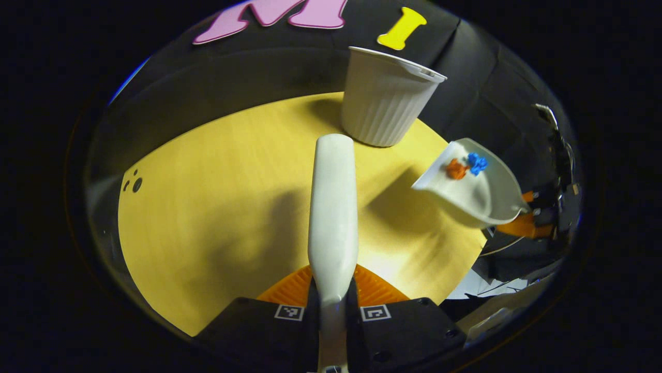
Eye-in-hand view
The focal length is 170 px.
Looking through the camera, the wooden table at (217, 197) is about 25.1 cm away.
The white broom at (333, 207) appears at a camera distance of 11.6 cm.
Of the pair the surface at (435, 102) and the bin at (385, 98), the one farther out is the surface at (435, 102).
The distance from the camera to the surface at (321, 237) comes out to 10.7 cm.
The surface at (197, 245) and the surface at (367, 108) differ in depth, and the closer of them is the surface at (197, 245).
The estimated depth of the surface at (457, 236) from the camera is 27.4 cm.
